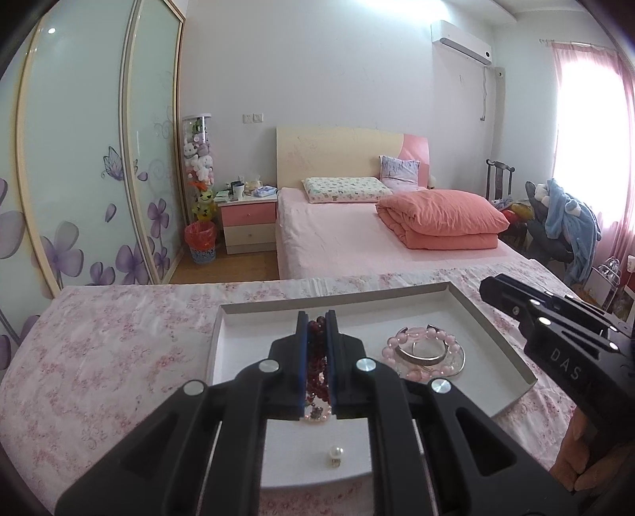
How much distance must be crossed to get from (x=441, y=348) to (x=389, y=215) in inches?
49.69

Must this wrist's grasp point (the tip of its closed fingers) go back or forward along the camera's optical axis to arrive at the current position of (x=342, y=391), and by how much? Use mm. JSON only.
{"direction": "back", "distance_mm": 60}

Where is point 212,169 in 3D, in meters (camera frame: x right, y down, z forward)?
(-0.869, -0.744, 1.802)

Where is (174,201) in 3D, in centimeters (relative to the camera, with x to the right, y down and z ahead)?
(-118.9, -47.4, 174.6)

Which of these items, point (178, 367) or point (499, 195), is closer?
point (178, 367)

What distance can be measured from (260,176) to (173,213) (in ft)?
2.693

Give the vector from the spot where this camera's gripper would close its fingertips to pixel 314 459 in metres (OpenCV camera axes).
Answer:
(-0.001, 0.130, 0.019)

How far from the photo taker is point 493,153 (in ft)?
7.414

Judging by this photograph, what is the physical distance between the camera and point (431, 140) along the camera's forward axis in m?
2.125

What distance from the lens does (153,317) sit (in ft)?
0.933

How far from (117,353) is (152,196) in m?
1.519

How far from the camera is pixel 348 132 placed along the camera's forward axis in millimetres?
1920

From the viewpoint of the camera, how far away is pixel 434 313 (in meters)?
0.311

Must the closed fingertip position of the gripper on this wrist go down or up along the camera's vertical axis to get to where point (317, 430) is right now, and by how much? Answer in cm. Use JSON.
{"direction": "down", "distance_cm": 11.6}

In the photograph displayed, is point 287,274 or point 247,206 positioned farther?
point 247,206

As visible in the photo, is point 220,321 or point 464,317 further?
point 464,317

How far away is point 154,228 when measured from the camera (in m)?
1.392

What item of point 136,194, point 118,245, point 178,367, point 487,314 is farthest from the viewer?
point 136,194

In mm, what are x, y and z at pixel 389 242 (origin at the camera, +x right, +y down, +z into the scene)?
(379, -85, 1230)

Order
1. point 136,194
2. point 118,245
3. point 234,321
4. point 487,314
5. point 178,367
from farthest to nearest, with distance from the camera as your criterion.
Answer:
point 136,194
point 118,245
point 487,314
point 234,321
point 178,367

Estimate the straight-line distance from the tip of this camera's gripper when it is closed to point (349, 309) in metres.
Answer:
0.181

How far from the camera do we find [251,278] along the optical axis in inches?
65.52

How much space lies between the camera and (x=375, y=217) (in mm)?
1524

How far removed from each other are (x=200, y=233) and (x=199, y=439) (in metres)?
1.868

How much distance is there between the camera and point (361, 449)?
0.157 meters

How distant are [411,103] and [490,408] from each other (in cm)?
253.4

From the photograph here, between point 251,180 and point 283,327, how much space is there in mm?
1966
